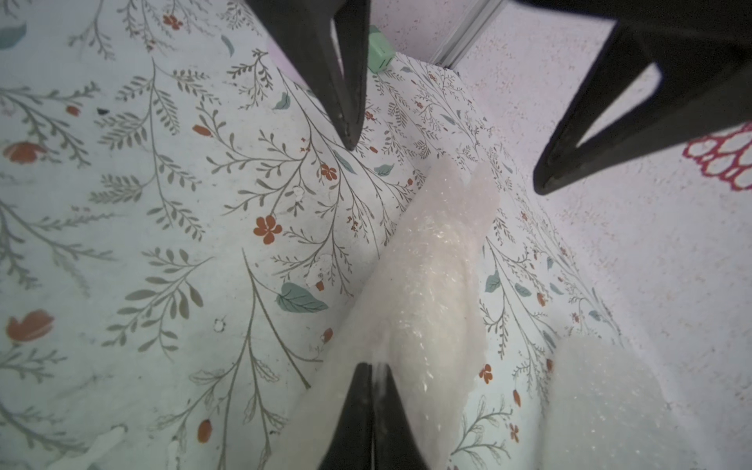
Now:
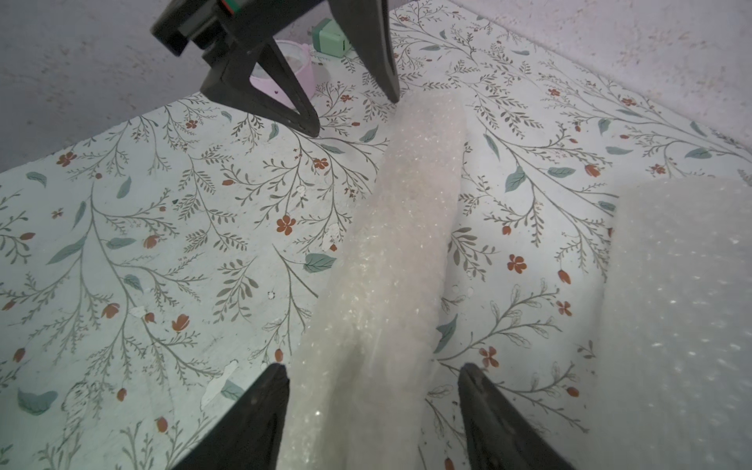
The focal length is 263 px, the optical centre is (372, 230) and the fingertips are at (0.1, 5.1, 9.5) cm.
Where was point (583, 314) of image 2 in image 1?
[526, 442]
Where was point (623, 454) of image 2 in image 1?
out of view
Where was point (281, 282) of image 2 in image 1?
[239, 311]
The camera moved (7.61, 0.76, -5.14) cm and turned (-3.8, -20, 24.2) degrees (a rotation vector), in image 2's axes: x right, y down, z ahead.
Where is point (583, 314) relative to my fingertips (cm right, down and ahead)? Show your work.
Same point in image 1: (526, 442)
Lens distortion: small
Corrected for the turn = (526, 442) rotated by (3.8, 20, -24.2) degrees = (787, 364)
Parallax in x = 787 − 583 = 204 px
Pixels from centre = 787 − 372 = 415 px
Depth = (focal length × move right − pixels from centre × move ahead) ÷ parallax = (263 × 7.61 − 415 × (-5.14)) ÷ 204 = (2001.43 − (-2133.1)) ÷ 204 = 4134.53 ÷ 204 = 20.3 cm
Right of the camera ≈ 16.4 cm
Down from the camera ≈ 6.0 cm
Offset = (right, down, depth) − fingertips = (16.4, 6.0, 20.3) − (0.1, 5.1, 9.5) = (16.3, 0.9, 10.8) cm
Would closing now pinch that exact spot? no
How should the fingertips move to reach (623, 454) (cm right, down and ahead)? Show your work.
Same point in image 1: out of view, so can't triangulate
Estimated depth ≈ 13.4 cm
Right of the camera ≈ 12.8 cm
Down from the camera ≈ 10.7 cm
Offset = (right, down, depth) − fingertips = (12.8, 10.7, 13.4) − (0.1, 5.1, 9.5) = (12.7, 5.6, 3.9) cm
Would closing now pinch that exact spot? no
